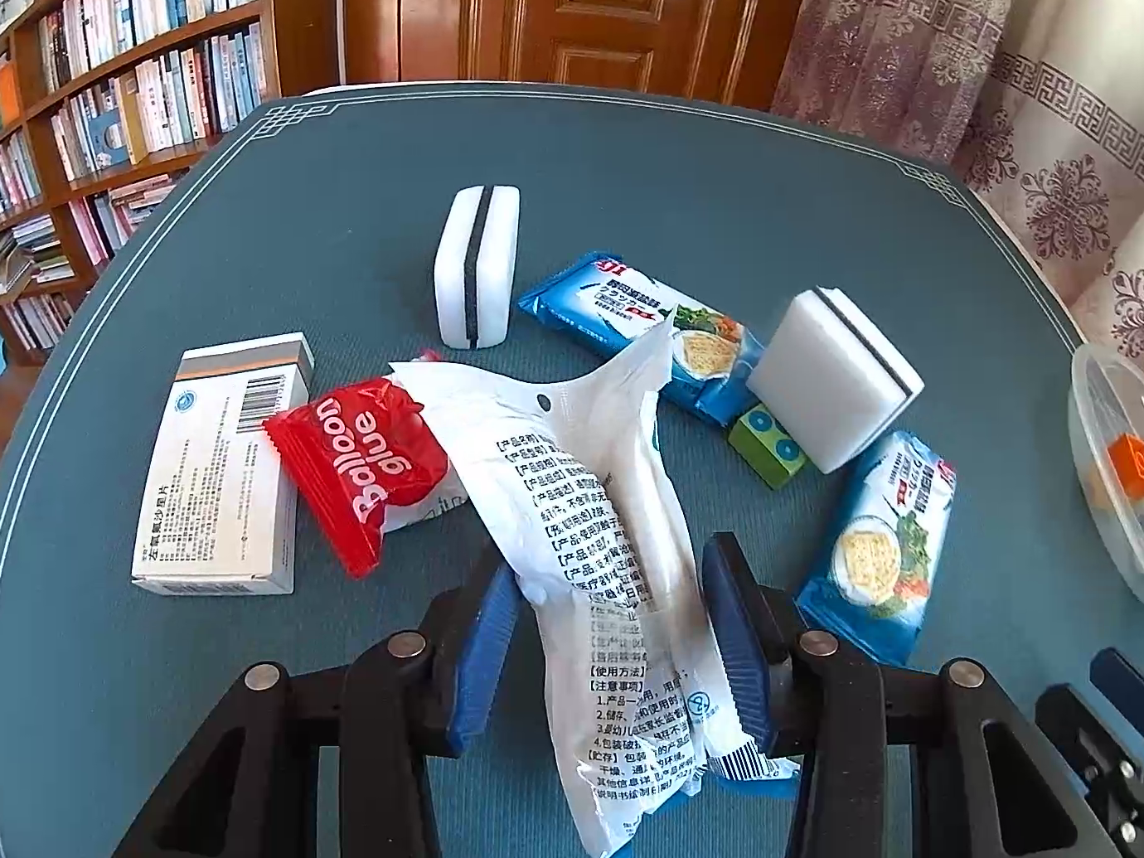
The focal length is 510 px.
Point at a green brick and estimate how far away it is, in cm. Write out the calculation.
Pixel: (768, 444)
Opposite edges: (739, 416), (791, 478)
Apparent size = √((791 - 739)² + (478 - 416)²) = 81 px
Physical size ≈ 3.0 cm
Distance = focal length × physical size / apparent size = 510 × 3.0 / 81 = 18.9 cm
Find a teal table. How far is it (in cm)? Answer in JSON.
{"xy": [696, 196], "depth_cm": 30.8}
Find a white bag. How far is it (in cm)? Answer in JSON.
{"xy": [613, 535], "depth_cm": 11.4}
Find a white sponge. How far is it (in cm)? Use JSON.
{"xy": [477, 266], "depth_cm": 17.5}
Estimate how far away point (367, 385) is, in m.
0.16
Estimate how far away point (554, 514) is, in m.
0.11
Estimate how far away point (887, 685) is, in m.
0.07
